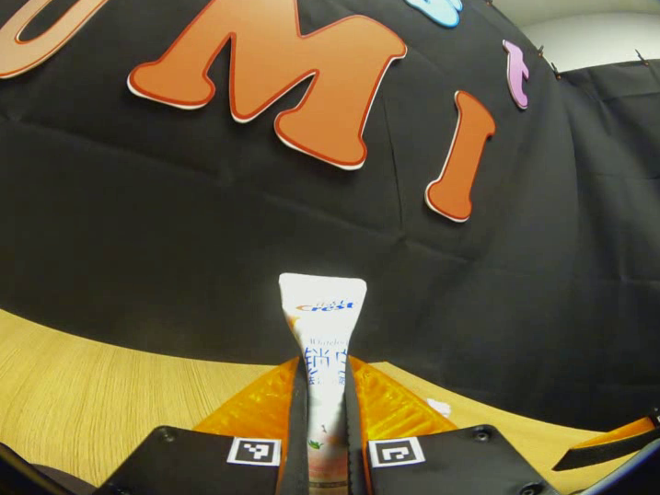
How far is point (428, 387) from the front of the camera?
1.776ft

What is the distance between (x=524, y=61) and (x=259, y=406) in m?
1.18

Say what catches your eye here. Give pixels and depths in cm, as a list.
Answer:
- white squeezable toothpaste tube (324,344): 12.9 cm

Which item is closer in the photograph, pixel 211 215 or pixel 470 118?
pixel 211 215

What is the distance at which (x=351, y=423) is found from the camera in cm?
8.2

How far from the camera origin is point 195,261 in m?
0.38

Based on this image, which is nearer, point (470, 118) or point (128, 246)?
point (128, 246)

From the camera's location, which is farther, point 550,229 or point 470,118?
point 550,229

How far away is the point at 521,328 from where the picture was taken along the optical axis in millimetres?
799

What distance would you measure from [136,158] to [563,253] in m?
1.27

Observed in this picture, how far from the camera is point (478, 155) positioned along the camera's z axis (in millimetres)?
588

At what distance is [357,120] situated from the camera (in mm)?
429

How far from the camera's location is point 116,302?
13.08 inches

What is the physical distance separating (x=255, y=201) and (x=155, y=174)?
14.7cm

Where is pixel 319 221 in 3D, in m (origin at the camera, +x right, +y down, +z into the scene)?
(-0.016, -0.046, 0.453)

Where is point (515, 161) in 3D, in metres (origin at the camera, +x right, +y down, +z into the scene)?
(0.523, -0.265, 0.673)

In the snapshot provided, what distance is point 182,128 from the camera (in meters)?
0.32

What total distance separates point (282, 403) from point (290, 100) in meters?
0.41
